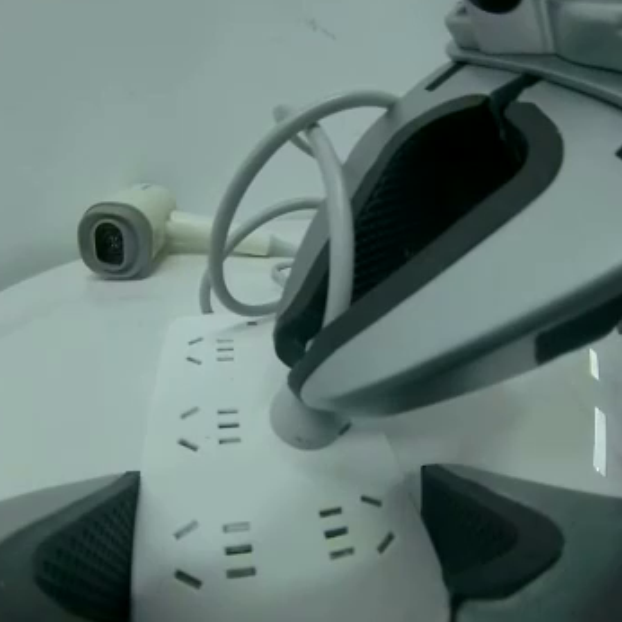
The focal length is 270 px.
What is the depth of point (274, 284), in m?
0.250
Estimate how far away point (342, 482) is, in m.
0.084
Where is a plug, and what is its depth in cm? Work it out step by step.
Location: (301, 423)
Edge pixels: (272, 405), (330, 441)
Size in pixels = sqrt((330 - 272)^2 + (441 - 405)^2) = 68 px
True size ≈ 2.4 cm
Distance from the camera = focal length * true size / size in pixels = 270 * 2.4 / 68 = 9.5 cm
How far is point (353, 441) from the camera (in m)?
0.097
